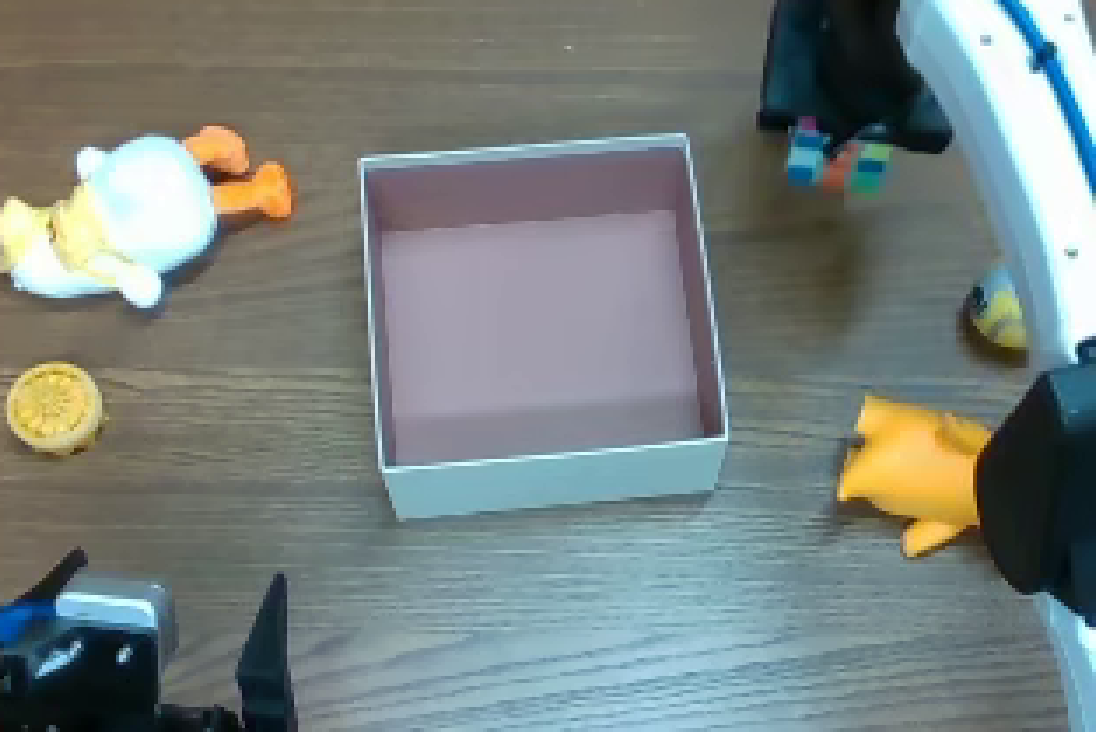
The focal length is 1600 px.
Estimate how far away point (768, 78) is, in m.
0.82
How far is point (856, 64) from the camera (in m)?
0.76
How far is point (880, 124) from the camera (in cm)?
81.7
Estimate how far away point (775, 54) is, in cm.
82.0
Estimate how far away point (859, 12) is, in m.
0.71
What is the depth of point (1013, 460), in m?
0.62
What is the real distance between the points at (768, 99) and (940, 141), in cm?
9.5
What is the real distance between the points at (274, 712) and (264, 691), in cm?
1.2
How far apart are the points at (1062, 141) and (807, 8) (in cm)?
25.8
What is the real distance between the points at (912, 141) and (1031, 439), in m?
0.28
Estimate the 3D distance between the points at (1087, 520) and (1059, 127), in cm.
14.8
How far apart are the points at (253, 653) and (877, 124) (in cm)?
40.5
